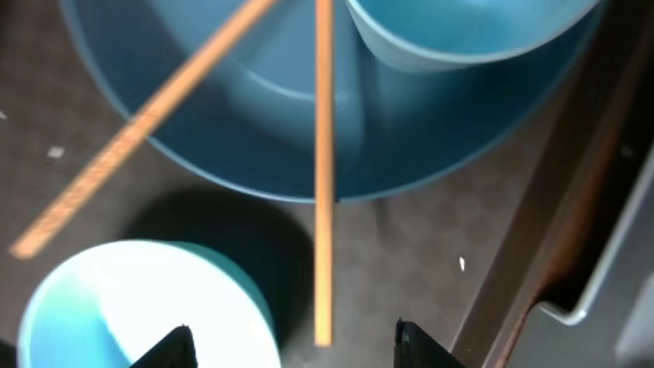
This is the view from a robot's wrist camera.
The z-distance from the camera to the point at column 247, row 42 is 20.4 cm.
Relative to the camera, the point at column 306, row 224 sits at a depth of 21.5 cm.
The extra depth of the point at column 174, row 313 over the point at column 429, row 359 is 14.5 cm.
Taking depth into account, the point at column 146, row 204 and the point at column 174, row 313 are 5.9 cm apart.
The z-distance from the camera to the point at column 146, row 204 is 21.9 cm.
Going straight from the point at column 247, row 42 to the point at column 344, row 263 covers 11.5 cm.
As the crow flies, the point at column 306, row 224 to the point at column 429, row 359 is 14.2 cm.
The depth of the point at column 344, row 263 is 21.6 cm.
